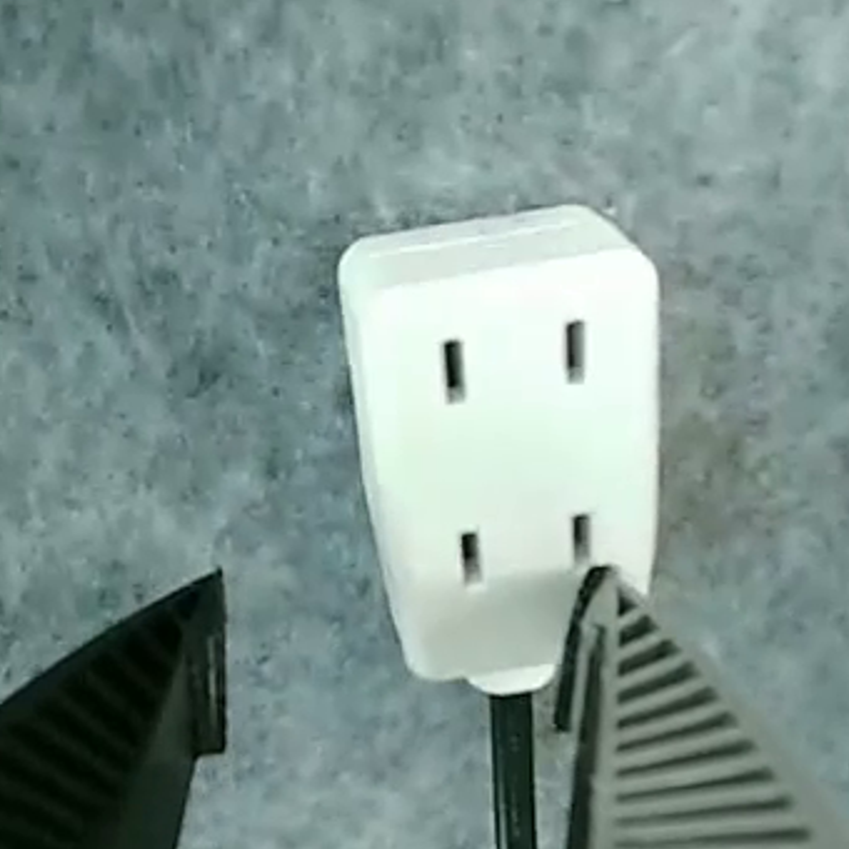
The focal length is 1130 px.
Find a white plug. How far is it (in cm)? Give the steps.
Location: (500, 333)
Edge pixels: (362, 471), (657, 434)
Apparent span = sqrt((657 - 362)**2 + (471 - 434)**2) = 297 px
Physical span ~ 3.0 cm
Distance from the camera = focal length * physical span / apparent span = 1130 * 3.0 / 297 = 11.4 cm
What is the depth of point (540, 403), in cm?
11.2
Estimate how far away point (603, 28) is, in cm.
11.2
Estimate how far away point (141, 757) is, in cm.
10.2
